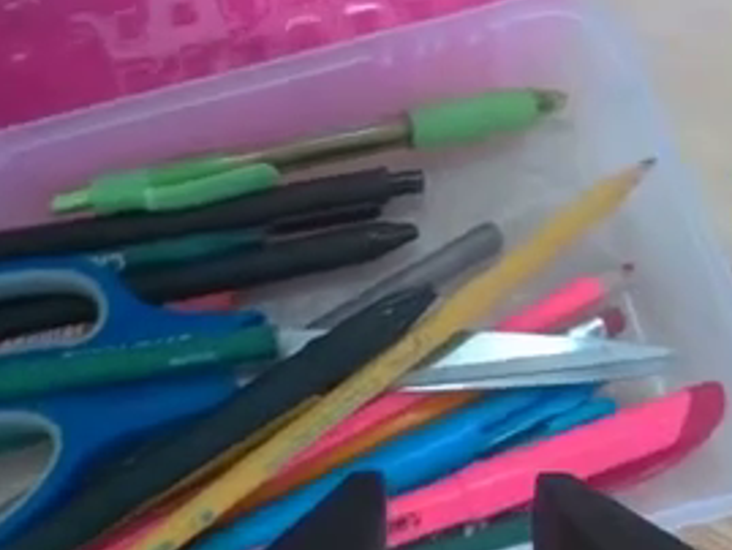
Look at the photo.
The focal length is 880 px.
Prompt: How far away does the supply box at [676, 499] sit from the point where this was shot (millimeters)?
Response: 205 mm

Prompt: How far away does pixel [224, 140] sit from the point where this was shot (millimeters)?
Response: 259 mm

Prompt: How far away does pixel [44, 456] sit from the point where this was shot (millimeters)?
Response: 222 mm

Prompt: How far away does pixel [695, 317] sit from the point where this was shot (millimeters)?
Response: 224 mm

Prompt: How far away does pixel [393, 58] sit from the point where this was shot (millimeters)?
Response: 256 mm

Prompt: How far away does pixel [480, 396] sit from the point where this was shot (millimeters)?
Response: 209 mm

